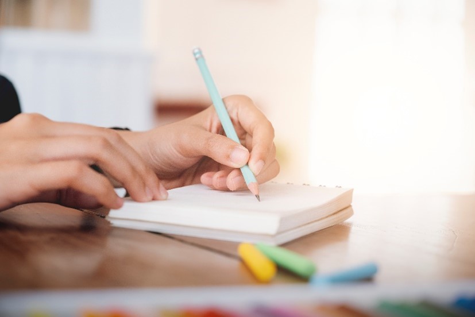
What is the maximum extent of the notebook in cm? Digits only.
16.5

